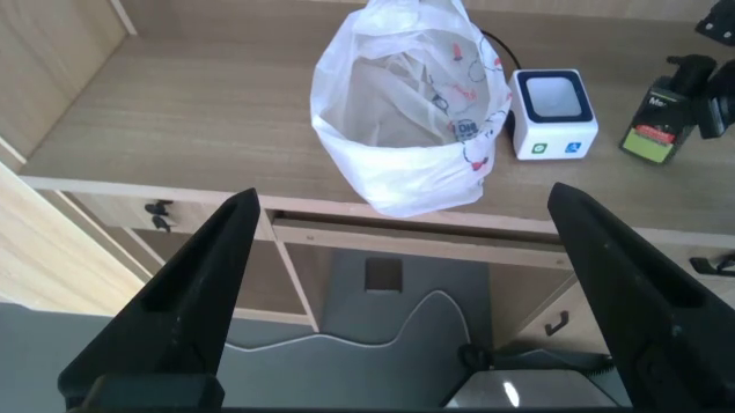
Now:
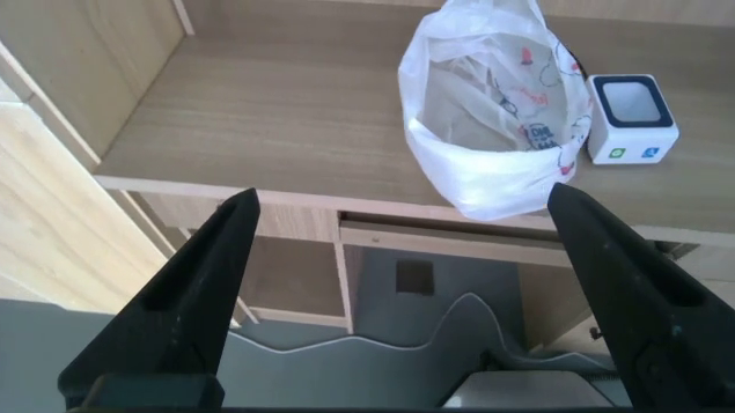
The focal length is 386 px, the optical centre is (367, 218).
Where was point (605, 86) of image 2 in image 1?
[529, 81]
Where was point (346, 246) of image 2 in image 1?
[289, 245]
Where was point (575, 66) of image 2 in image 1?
[497, 61]
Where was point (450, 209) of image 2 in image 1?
[367, 206]
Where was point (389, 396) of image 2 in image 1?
[353, 393]
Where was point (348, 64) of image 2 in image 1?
[287, 62]
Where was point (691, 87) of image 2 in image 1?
[628, 82]
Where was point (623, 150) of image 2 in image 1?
[545, 146]
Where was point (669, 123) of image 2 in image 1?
[589, 117]
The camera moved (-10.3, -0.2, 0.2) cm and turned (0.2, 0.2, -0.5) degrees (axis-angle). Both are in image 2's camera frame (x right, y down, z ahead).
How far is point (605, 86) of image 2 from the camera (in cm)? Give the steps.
Match in image 1: (529, 81)
Lens distortion: small
With the camera's turn undone = (529, 81) rotated by (-0.2, -0.2, 0.5) degrees = (528, 84)
Parallax in x = 528 - 605 = -77 px
Pixels from centre = 528 - 367 = 161 px
Depth = (focal length × move right - pixels from centre × move ahead) / parallax = (386 × (-10.3) - 161 × 0.2) / (-77) = (-3975.8 - 32.2) / (-77) = -4008 / (-77) = 52.1 cm
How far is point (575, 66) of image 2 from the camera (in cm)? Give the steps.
Match in image 1: (497, 61)
Lens distortion: small
With the camera's turn undone = (497, 61) rotated by (-0.2, -0.2, 0.5) degrees = (497, 64)
Parallax in x = 497 - 575 = -78 px
Pixels from centre = 497 - 367 = 130 px
Depth = (focal length × move right - pixels from centre × move ahead) / parallax = (386 × (-10.3) - 130 × 0.2) / (-78) = (-3975.8 - 26) / (-78) = -4001.8 / (-78) = 51.3 cm
